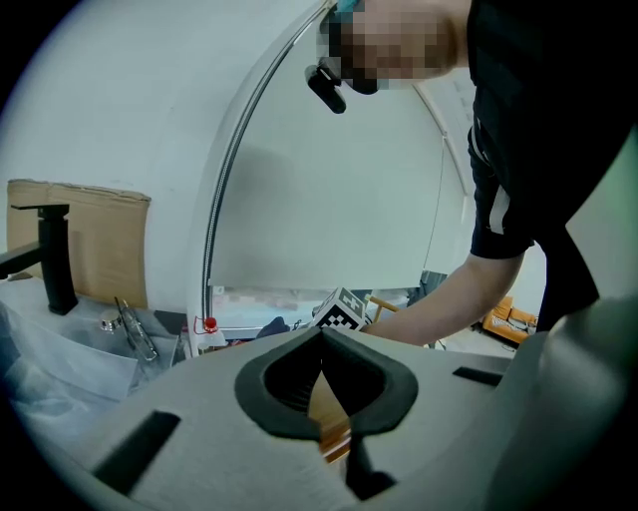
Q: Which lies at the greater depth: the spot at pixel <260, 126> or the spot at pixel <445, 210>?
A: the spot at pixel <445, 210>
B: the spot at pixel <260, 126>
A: A: the spot at pixel <445, 210>
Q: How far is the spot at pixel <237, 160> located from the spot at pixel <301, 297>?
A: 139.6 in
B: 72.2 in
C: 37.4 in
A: C: 37.4 in
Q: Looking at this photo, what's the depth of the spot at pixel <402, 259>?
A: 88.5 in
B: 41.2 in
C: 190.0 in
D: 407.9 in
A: B: 41.2 in
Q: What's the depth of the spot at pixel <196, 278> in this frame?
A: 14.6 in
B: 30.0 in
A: A: 14.6 in
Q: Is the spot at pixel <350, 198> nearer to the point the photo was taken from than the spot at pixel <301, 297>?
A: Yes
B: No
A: A: Yes
